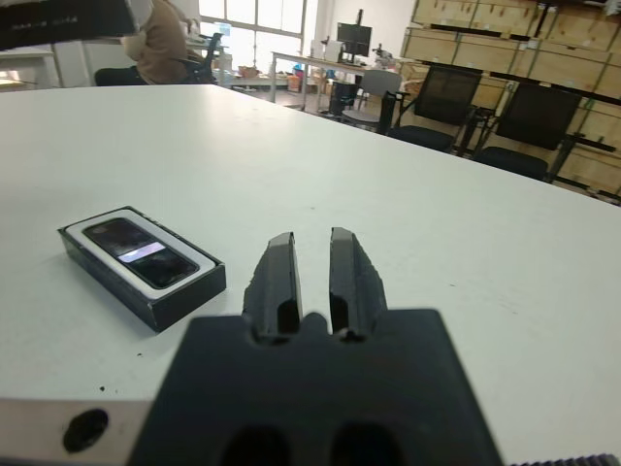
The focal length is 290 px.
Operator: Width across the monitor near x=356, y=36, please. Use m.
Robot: 0.4 m
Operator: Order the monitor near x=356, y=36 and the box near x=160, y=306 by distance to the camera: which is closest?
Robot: The box
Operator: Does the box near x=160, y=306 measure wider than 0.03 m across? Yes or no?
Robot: Yes
